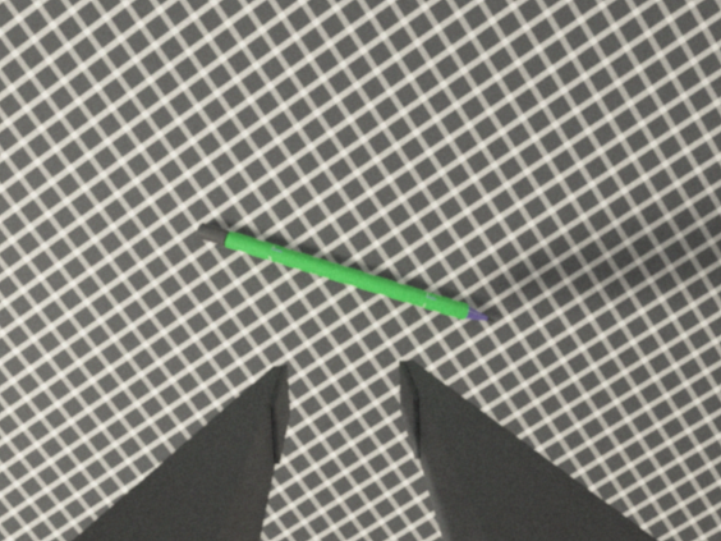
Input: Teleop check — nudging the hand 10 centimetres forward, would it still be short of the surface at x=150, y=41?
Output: No.
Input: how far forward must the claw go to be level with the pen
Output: 5.6 centimetres or so.
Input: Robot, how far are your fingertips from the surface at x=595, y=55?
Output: The fingertips are 18.1 centimetres from the surface at x=595, y=55.
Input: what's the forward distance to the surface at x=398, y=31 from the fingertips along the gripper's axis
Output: Looks like 6.4 centimetres.
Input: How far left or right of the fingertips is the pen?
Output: That's 0.2 centimetres left.
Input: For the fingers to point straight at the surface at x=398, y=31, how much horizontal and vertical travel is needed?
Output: Move the gripper 2.5 centimetres right and 13.6 centimetres up.
